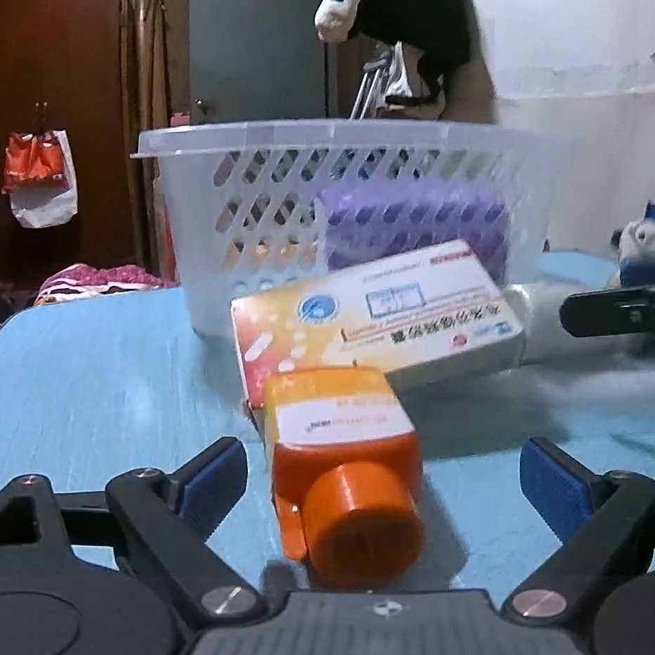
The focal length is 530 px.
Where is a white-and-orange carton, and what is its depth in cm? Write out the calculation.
Location: (376, 320)
Edge pixels: (238, 356), (505, 297)
Apparent size = sqrt((505 - 238)^2 + (356 - 297)^2) = 273 px
True size ≈ 11.7 cm
Depth = focal length * true size / apparent size = 530 * 11.7 / 273 = 22.7 cm
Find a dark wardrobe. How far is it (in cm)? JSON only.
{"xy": [31, 73], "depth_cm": 175.5}
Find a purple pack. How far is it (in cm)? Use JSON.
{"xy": [411, 228], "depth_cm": 31.4}
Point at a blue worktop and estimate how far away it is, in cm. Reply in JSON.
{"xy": [87, 390], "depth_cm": 25.1}
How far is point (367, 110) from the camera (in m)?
1.89
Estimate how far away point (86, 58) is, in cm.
184.3
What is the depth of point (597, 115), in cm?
101.0
